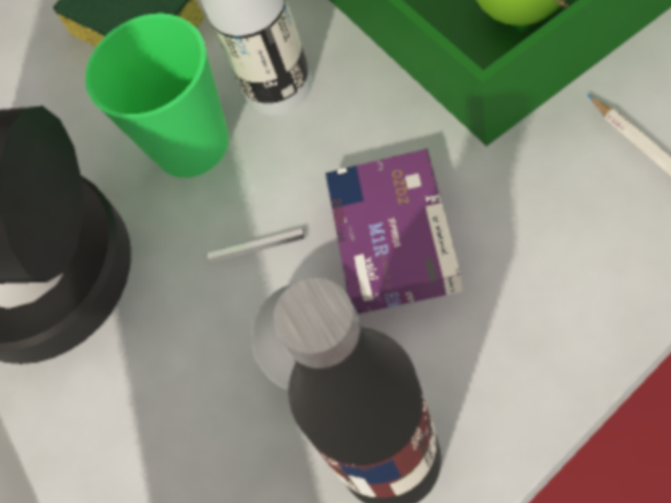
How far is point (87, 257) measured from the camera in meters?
0.607

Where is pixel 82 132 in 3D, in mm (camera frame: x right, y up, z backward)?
(-194, 91, -696)

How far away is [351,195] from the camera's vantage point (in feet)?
1.970

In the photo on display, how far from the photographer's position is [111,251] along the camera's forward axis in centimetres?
60.8

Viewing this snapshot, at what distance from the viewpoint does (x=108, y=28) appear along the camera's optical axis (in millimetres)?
691

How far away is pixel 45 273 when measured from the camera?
53.7 cm

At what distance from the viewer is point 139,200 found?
0.661 m

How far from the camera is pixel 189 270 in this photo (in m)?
0.629

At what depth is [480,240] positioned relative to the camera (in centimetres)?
60.2

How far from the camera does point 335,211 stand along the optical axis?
1.960ft
